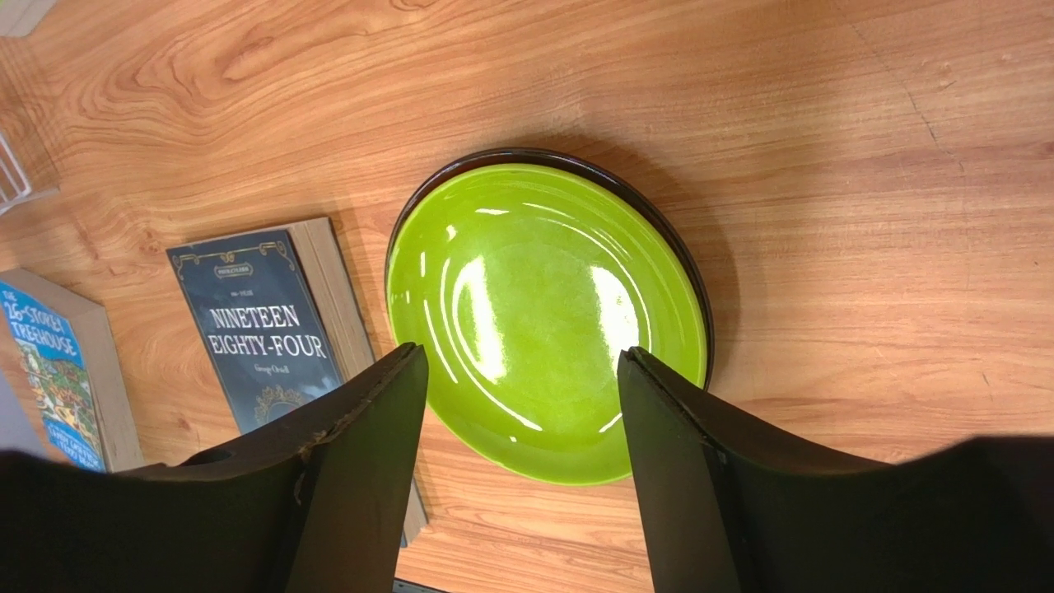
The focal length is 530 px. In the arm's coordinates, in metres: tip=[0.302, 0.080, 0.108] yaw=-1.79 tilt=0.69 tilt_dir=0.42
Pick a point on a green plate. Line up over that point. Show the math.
Green plate: at (539, 278)
Spot straight below the gripper: (603, 279)
Offset right in the image ≈ -0.028 m
Offset up in the image ≈ -0.004 m
Image right, in the arm's axes = (cos(yaw), sin(yaw)) = (cos(-1.79), sin(-1.79)) = (-0.217, -0.976)
Image up, in the arm's axes = (-sin(yaw), cos(yaw)) = (0.976, -0.217)
Move = offset right · image right + offset up · image up = -0.028 · (-0.217, -0.976) + (-0.004) · (0.976, -0.217) = (0.002, 0.028) m
Target = tip + move = (0.302, 0.080) + (0.002, 0.028) = (0.304, 0.108) m
Length of the move = √(0.002² + 0.028²) = 0.028 m
Lined up to begin with (within 0.02 m)? 0.028 ≥ 0.02, so no
